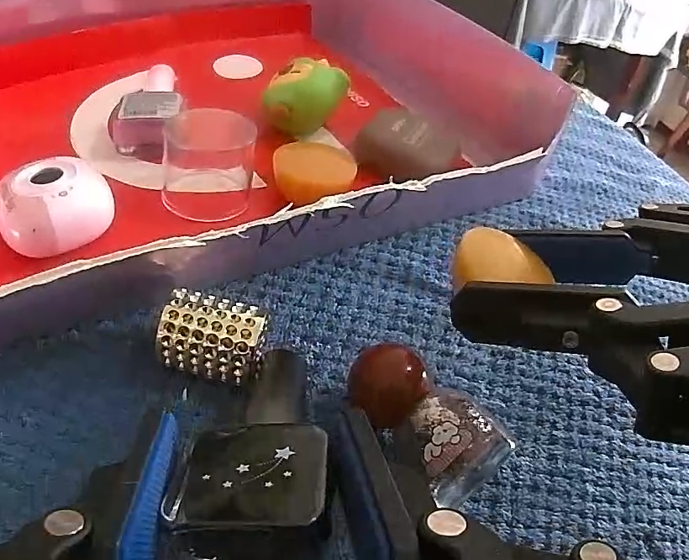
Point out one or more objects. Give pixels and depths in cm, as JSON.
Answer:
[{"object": "green toy", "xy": [303, 96], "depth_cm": 24.6}, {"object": "orange dish", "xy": [313, 171], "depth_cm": 21.6}, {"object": "white round case", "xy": [51, 209], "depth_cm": 15.7}, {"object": "red ball cap", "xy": [388, 384], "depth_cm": 14.8}, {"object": "gold studded cylinder", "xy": [213, 335], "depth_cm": 14.5}, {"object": "brown compact", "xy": [408, 142], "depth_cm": 24.7}]

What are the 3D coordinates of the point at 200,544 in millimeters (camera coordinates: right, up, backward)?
(-26, -51, -88)

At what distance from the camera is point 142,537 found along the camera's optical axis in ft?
0.247

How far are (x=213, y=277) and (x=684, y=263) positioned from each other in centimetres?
16.5

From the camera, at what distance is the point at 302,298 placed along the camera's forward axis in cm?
18.9

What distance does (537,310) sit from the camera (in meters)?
0.134

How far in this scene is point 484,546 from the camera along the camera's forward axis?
73 mm

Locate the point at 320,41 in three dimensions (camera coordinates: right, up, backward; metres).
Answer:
(-0.012, 0.176, -0.355)

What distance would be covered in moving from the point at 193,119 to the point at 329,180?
0.062 m

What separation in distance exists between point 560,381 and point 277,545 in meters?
0.140

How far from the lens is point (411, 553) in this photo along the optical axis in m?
0.074

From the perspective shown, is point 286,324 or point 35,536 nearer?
point 35,536

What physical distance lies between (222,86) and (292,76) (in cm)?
6.7

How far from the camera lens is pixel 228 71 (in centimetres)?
30.5

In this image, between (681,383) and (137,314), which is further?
(137,314)

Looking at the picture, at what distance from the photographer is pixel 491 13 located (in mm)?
1128

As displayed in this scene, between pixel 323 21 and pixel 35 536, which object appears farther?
pixel 323 21

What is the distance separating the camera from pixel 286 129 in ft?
0.846
